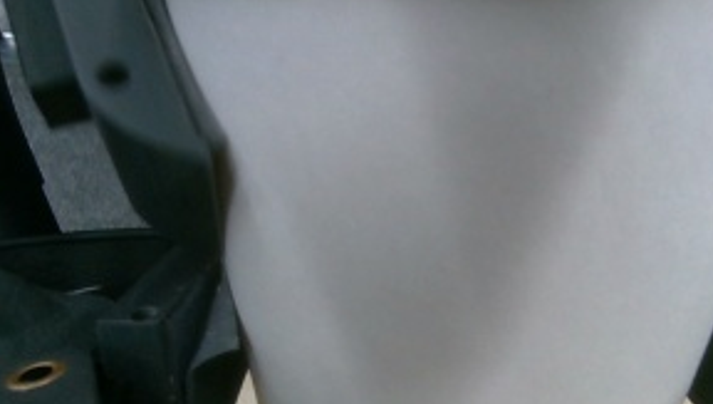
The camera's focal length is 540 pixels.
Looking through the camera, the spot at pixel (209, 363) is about 2.7in away.
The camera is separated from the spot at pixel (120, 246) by 15.4in.
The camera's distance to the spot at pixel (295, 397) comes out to 2.6in.
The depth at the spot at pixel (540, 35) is 1.7in.
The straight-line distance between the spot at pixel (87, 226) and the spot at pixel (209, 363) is 36.5in.
